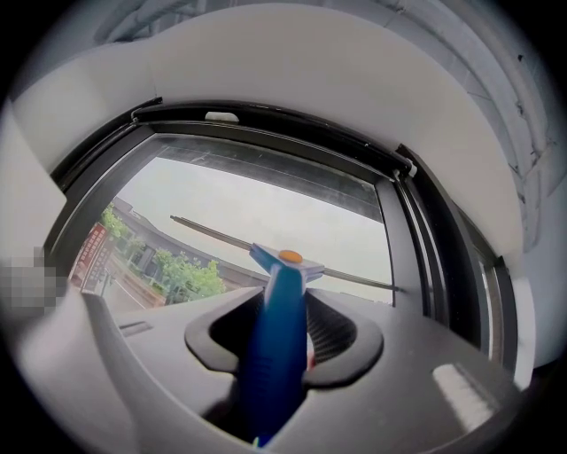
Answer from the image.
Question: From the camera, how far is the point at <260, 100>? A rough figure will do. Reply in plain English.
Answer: The depth is 29cm.

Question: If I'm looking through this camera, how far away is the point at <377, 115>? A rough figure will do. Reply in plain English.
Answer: I'd estimate 24cm.

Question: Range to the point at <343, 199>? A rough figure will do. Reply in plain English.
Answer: It's about 27cm away.

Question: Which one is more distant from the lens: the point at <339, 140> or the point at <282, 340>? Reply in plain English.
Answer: The point at <339, 140> is farther.

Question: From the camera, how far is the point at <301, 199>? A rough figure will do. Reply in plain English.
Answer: Estimated at 25cm.

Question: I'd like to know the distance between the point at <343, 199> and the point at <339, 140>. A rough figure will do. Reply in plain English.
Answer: 12cm or so.

